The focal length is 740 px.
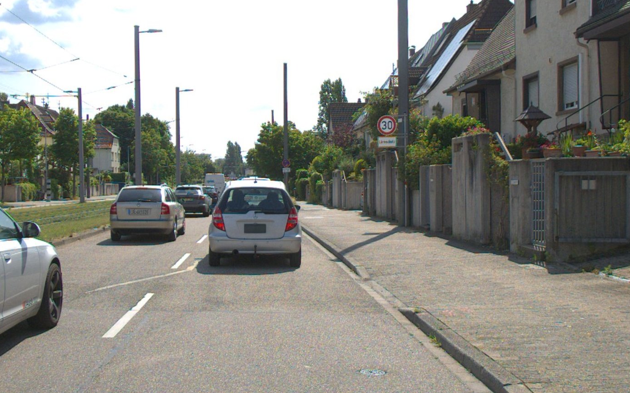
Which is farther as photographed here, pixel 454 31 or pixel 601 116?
pixel 454 31

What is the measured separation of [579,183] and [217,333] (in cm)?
742

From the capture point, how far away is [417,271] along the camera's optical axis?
1264cm

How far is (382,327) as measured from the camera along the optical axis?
26.5ft

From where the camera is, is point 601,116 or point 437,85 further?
point 437,85

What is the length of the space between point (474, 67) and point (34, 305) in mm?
28569

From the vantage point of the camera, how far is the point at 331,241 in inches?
726

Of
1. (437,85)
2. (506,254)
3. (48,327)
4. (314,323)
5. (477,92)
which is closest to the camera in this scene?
(48,327)

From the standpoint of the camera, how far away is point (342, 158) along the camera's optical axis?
53138mm

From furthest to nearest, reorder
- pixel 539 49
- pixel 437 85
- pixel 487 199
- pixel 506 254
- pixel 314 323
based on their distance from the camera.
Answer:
pixel 437 85 → pixel 539 49 → pixel 487 199 → pixel 506 254 → pixel 314 323

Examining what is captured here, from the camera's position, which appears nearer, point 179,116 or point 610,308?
point 610,308

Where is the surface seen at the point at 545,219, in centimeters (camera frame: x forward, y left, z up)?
(1356, -415, -39)

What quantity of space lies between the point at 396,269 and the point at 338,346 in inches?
242

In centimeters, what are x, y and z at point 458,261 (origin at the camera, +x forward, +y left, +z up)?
(1361, -261, -112)

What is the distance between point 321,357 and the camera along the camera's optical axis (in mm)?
6469

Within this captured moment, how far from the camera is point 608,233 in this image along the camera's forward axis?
12908 mm

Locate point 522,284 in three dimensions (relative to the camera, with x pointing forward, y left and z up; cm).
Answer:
(1065, -293, -119)

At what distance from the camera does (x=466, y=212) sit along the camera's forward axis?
58.6ft

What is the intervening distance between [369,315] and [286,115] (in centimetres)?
5249

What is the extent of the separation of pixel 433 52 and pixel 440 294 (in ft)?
142

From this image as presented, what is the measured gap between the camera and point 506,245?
15.5 meters

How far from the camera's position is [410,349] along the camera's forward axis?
705cm

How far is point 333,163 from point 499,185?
123 feet
